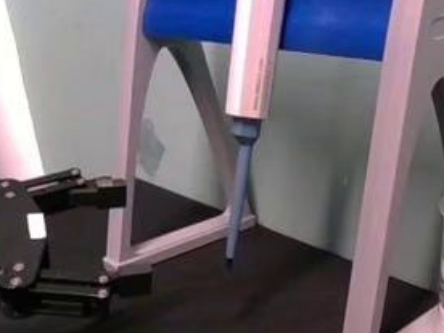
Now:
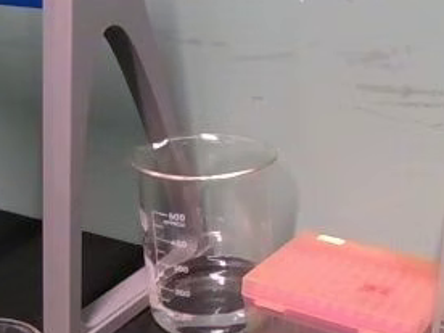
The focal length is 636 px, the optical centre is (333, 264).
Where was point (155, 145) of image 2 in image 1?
out of view
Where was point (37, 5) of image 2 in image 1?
[374, 59]
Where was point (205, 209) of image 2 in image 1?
out of view
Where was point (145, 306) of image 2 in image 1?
out of view
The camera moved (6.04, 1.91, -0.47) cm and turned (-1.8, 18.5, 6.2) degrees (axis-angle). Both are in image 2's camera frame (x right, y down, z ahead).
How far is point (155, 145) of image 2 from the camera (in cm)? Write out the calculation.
In image 1: out of view, so can't triangulate
Estimated depth ≈ 42.7 cm
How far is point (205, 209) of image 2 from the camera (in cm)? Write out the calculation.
In image 1: out of view, so can't triangulate
Estimated depth ≈ 37.9 cm
